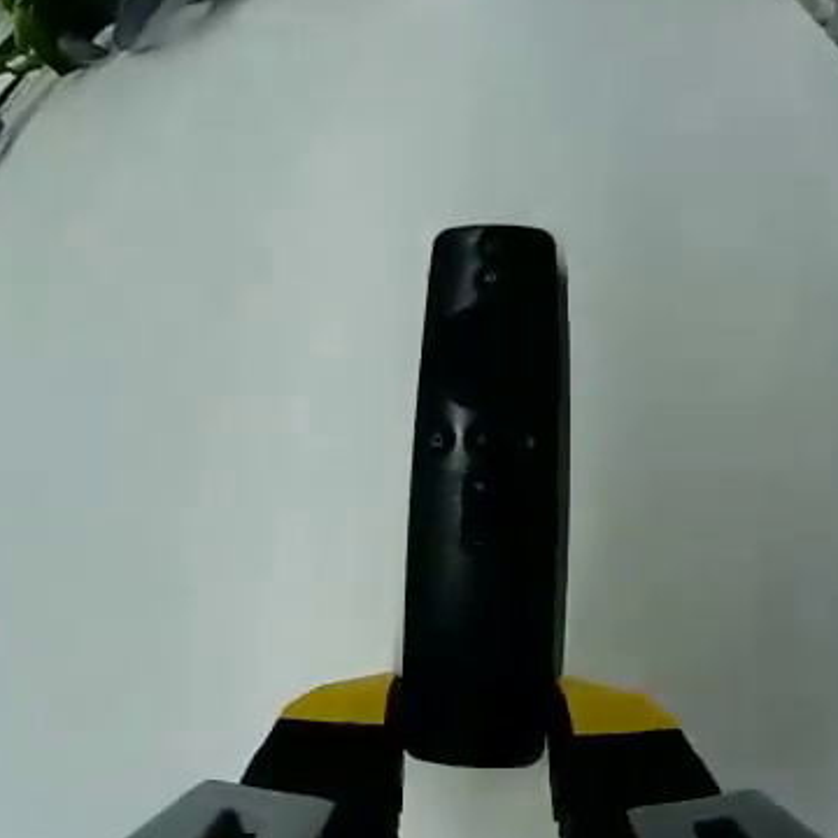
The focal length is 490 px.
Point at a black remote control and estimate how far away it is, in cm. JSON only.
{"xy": [487, 517], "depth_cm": 11.3}
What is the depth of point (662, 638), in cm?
12.3
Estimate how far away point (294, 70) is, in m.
0.183
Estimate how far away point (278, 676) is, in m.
0.124
